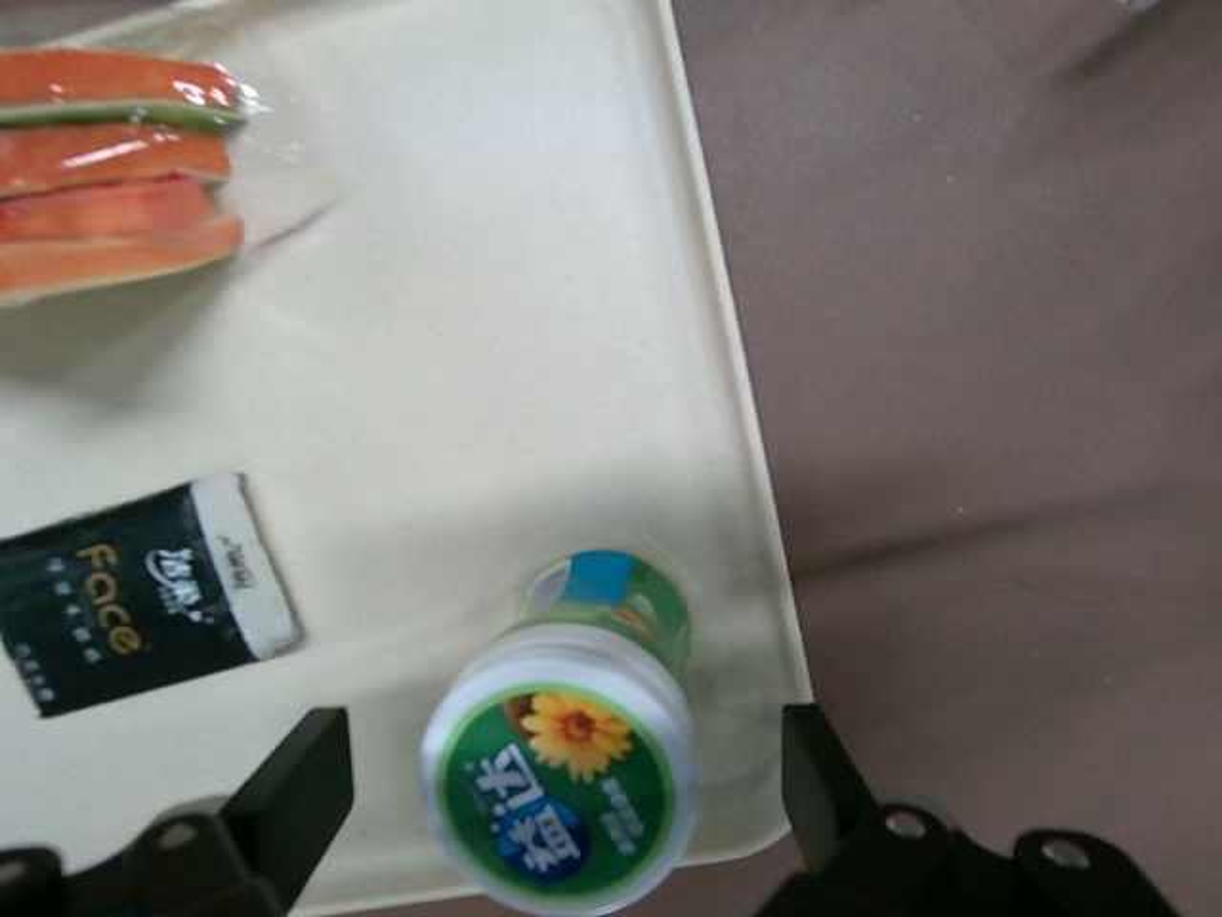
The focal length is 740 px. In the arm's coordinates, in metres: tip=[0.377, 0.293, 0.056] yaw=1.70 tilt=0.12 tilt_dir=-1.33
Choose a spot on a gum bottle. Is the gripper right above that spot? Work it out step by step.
Gum bottle: at (564, 776)
Going straight down, the gripper lands at: (573, 712)
Error right in the picture ≈ 0.001 m
Error up in the picture ≈ -0.004 m
Picture right, in the arm's axes = (cos(yaw), sin(yaw)) = (cos(1.70), sin(1.70)) = (-0.129, 0.992)
Picture up, in the arm's axes = (-sin(yaw), cos(yaw)) = (-0.992, -0.129)
Move = error right × picture right + error up × picture up = 0.001 × (-0.129, 0.992) + (-0.004) × (-0.992, -0.129) = (0.004, 0.002) m
Target = tip + move = (0.377, 0.293) + (0.004, 0.002) = (0.381, 0.295) m
Length of the move = √(0.004² + 0.002²) = 0.004 m
Lined up (within 0.02 m)? 0.004 < 0.02, so yes
